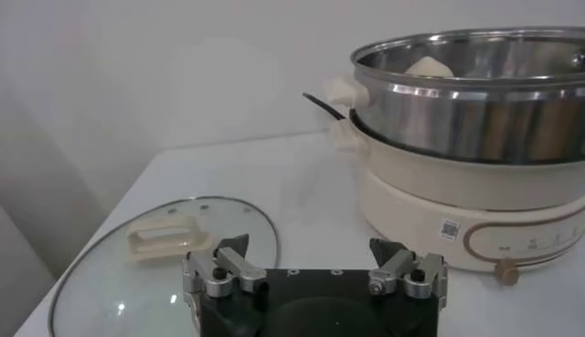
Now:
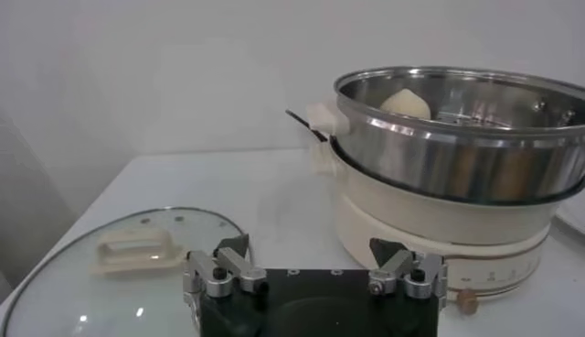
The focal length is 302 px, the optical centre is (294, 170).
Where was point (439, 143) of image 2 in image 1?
[467, 102]
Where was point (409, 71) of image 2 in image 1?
[430, 39]
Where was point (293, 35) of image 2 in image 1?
[305, 15]
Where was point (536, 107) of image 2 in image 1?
[574, 61]
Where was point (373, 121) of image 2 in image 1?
[395, 87]
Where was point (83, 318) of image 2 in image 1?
[121, 306]
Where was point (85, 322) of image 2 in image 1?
[123, 311]
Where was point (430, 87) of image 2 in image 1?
[454, 53]
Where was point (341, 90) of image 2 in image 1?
[358, 61]
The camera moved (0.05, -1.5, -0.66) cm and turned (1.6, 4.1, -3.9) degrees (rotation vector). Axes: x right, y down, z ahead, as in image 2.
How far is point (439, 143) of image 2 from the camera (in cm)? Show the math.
In image 1: (467, 102)
Lens distortion: small
With the camera's turn undone = (467, 102) rotated by (-1.6, -4.1, 3.9) degrees = (442, 124)
Parallax in y = 124 - 143 = -19 px
Pixels from centre = 124 - 170 = -46 px
Depth = (focal length * move down - pixels from centre * move ahead) / parallax = (302 * (-1.5) - (-46) * (-0.66)) / (-19) = (-453 - 30.36) / (-19) = -483.36 / (-19) = 25.4 cm
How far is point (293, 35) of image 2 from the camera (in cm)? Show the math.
In image 1: (305, 15)
Lens distortion: small
With the camera's turn undone = (305, 15) rotated by (-1.6, -4.1, 3.9) degrees = (293, 26)
Parallax in y = 26 - 35 = -9 px, too small to triangulate
Depth by eye ≈ 59.6 cm
